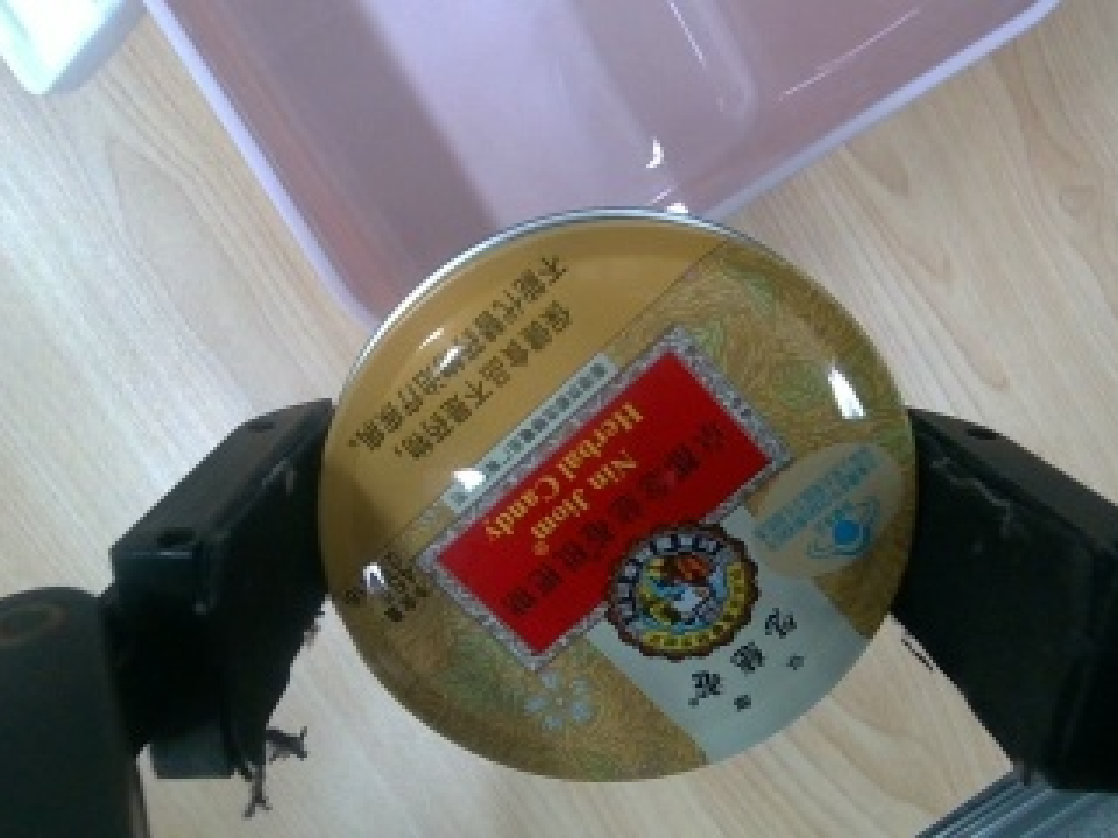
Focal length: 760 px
Query: To bring the round herbal candy tin seen at x=620, y=497 over to the pink box seen at x=434, y=120, does the robot need to move it down or up in the image?
a. up b. down
Result: a
Query: Imagine someone sliding the pink box seen at x=434, y=120 over to the round herbal candy tin seen at x=620, y=497. Right or left, in the image?
a. right b. left
Result: a
Query: Is the round herbal candy tin seen at x=620, y=497 too wide to fit between the fingers when they open to 6 inches?
a. No b. Yes
Result: a
Query: To get to the round herbal candy tin seen at x=620, y=497, which way along the depth axis does the pink box seen at x=434, y=120 move, closer to the camera or farther from it?
a. closer b. farther
Result: a
